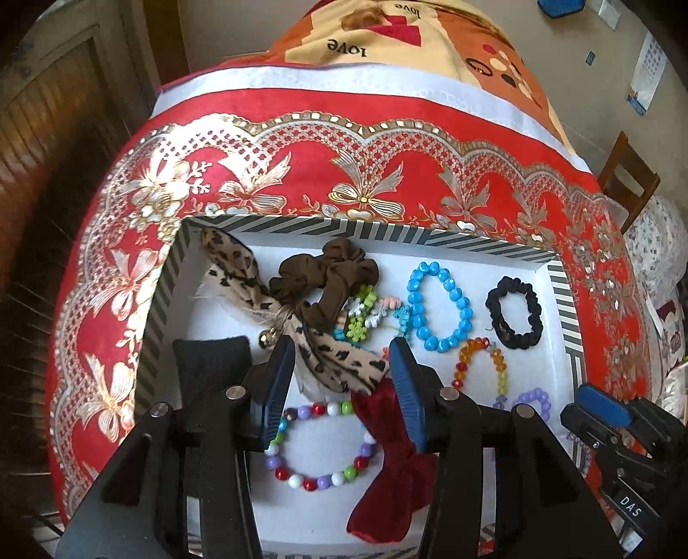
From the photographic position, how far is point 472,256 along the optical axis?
0.206 meters

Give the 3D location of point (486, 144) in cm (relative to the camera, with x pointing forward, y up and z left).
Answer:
(25.1, 16.4, -17.3)

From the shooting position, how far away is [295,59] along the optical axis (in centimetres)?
23.3

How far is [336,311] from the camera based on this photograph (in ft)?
0.525

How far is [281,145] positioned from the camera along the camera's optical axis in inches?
8.88

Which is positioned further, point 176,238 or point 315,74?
point 315,74

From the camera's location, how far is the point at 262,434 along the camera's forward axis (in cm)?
6.6

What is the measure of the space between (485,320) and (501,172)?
0.621ft

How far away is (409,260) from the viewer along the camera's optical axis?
0.681ft

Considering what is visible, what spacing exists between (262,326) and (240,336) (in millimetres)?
21

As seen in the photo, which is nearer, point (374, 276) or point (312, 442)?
point (312, 442)

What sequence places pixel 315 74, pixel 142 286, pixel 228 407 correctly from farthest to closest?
pixel 315 74 → pixel 142 286 → pixel 228 407

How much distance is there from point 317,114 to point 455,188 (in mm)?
161

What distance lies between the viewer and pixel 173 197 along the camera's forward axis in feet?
0.706

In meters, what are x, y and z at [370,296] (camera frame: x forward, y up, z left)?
(0.173, -0.010, -0.020)

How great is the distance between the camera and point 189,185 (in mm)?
219

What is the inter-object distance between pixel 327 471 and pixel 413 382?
0.351 ft
